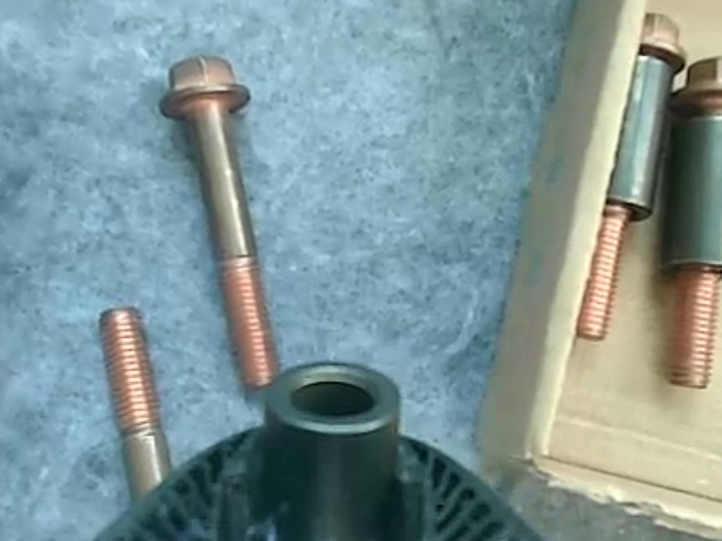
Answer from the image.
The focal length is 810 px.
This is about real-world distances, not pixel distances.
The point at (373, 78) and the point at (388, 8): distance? 19 mm.
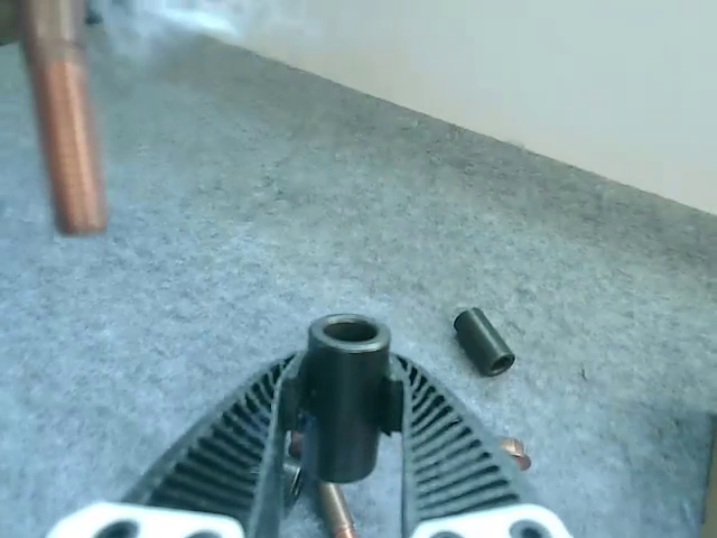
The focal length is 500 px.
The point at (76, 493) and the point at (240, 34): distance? 519 mm.
